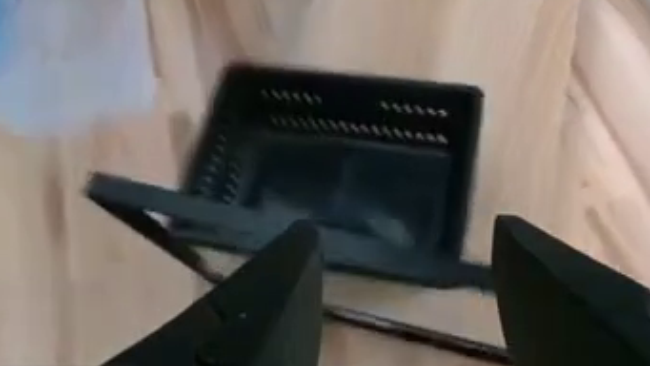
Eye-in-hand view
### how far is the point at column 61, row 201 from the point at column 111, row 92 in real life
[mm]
99

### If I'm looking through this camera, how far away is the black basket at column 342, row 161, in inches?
15.4

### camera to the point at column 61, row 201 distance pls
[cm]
48.2

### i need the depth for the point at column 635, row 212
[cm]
40.6

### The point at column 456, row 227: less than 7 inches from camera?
Nope

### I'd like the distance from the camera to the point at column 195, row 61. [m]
0.521

